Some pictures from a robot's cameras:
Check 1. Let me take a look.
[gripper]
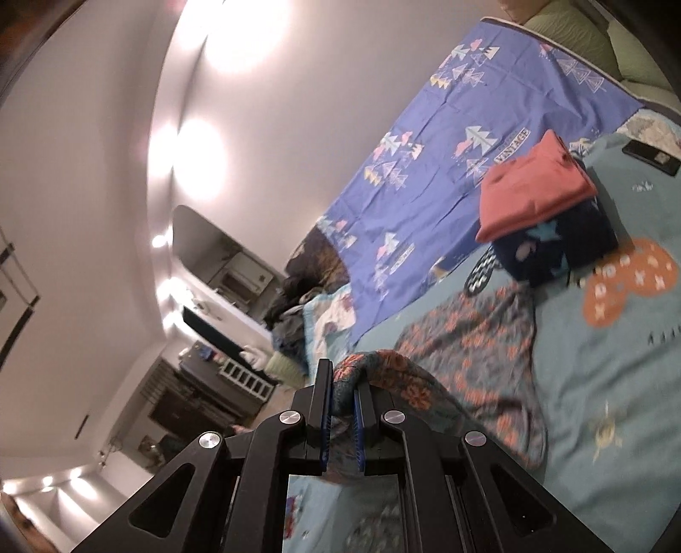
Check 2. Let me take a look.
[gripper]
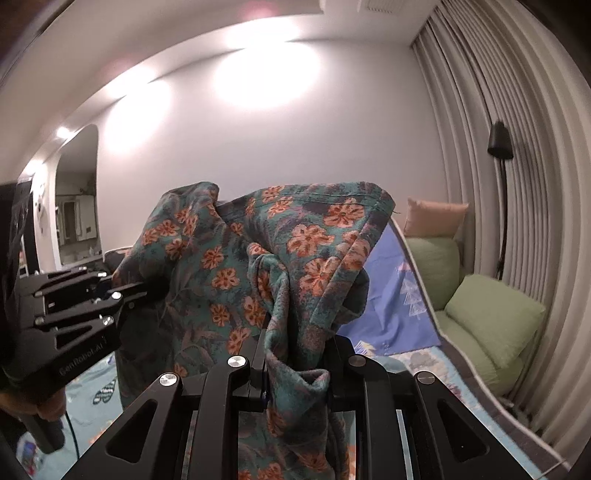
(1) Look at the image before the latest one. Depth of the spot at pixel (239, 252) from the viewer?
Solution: 3.94 m
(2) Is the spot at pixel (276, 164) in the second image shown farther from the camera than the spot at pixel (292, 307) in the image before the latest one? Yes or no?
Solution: no
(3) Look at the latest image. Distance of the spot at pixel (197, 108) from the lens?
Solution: 1.20 m
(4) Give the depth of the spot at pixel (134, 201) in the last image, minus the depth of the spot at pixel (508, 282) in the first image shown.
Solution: 0.95 m
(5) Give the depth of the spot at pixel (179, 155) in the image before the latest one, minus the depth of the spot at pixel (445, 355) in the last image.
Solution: 0.89 m
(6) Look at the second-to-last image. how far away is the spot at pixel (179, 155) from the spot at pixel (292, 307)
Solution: 1.53 m
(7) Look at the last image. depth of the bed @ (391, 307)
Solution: 0.95 m
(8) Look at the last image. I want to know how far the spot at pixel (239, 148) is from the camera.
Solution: 1.27 m
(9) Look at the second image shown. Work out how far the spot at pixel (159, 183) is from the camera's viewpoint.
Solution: 1.30 m
